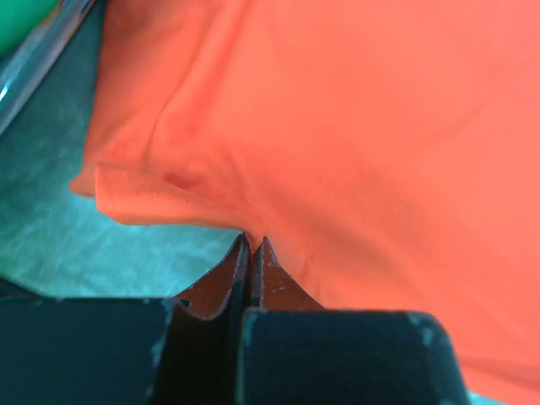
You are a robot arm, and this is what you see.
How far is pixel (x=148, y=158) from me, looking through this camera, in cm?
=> 23.2
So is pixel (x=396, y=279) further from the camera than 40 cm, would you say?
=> no
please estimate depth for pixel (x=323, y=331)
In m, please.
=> 0.032
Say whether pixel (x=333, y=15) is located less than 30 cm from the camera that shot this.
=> yes
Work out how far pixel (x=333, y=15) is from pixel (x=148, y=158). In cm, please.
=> 16.7
